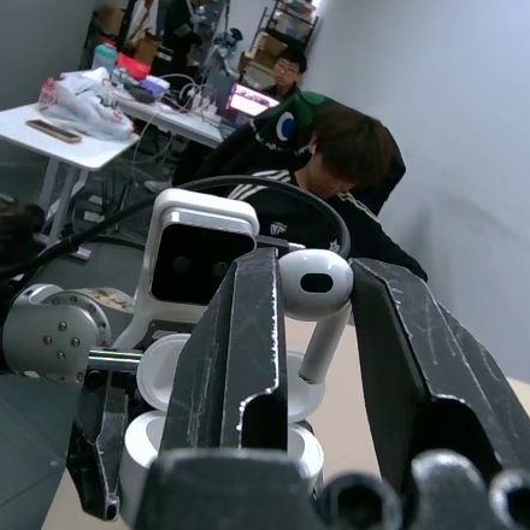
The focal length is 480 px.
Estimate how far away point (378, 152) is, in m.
1.19
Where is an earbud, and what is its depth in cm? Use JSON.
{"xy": [316, 276], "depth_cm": 9.0}
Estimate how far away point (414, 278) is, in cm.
8.3
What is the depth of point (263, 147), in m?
1.34
